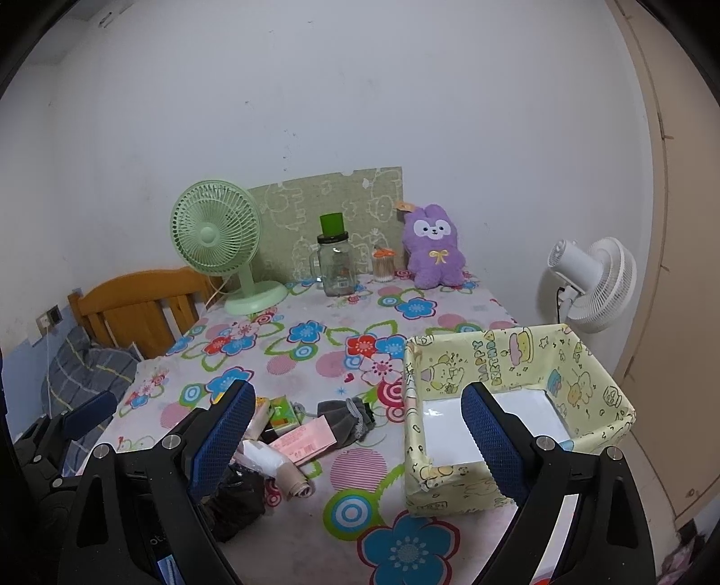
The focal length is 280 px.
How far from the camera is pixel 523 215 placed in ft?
2.231

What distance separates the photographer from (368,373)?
39.0cm

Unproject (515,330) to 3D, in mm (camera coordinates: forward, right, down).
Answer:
(263, 169, 24)

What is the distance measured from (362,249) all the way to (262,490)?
0.643 m

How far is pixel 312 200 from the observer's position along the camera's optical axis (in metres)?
0.692

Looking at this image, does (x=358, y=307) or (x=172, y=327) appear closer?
(x=358, y=307)

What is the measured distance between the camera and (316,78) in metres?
0.533

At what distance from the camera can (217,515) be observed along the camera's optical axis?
17.4cm

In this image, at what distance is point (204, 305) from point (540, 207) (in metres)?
1.110

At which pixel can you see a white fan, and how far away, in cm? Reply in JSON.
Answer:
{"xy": [593, 283], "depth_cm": 54.7}

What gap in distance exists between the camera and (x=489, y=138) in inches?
23.28

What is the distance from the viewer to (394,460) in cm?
25.6

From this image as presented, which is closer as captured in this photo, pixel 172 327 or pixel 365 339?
pixel 365 339

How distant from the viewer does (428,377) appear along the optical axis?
288 mm

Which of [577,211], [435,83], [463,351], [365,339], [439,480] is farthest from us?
[577,211]

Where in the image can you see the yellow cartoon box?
(598,383)

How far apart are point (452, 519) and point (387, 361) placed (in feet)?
0.834

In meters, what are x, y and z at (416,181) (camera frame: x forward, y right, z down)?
(0.662, 0.152, -0.332)

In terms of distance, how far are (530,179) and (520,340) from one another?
2.099ft
